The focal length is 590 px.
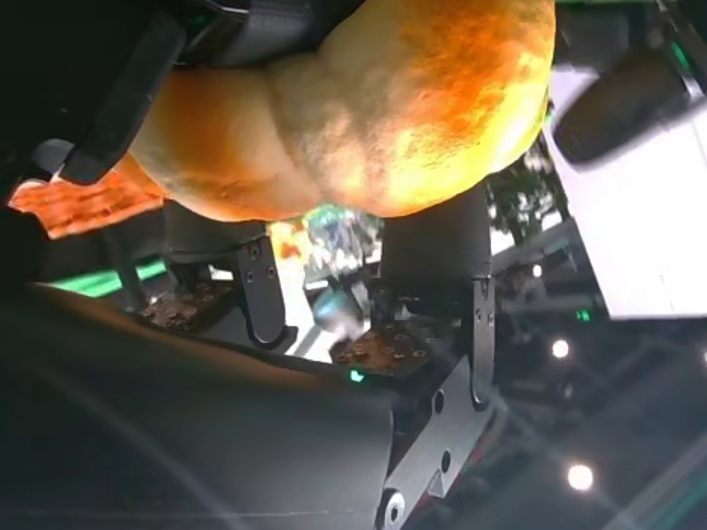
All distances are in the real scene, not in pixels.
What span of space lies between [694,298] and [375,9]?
2.528 m

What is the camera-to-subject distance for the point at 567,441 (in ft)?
13.370

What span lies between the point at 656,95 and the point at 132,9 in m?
0.157

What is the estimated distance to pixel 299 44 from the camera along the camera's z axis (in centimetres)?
8.5

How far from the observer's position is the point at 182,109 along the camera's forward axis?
86 millimetres

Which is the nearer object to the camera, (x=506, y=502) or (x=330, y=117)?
(x=330, y=117)

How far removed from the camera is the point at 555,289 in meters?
5.386

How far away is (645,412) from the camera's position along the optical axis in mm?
3849

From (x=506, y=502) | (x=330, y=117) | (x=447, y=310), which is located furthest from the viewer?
(x=506, y=502)

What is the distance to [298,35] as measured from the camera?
83mm

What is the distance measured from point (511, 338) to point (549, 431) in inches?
53.12

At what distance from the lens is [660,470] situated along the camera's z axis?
10.786ft

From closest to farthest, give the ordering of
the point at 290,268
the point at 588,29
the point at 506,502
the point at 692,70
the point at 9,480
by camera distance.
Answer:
the point at 9,480
the point at 692,70
the point at 588,29
the point at 290,268
the point at 506,502

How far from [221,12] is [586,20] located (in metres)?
0.193

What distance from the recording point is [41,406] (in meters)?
0.050

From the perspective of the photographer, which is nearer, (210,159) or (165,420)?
(165,420)

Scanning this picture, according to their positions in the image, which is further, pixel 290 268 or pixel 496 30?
pixel 290 268

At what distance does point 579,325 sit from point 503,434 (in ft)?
4.306

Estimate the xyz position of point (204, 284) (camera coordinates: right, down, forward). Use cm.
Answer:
(-3.3, 0.4, 13.3)

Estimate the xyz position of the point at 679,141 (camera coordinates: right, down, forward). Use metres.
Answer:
(1.196, -0.455, 2.049)

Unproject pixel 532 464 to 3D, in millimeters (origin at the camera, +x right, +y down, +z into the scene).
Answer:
(1254, 1393, 4069)

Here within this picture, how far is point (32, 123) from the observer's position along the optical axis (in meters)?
0.062

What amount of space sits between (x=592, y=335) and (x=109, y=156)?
560.0cm
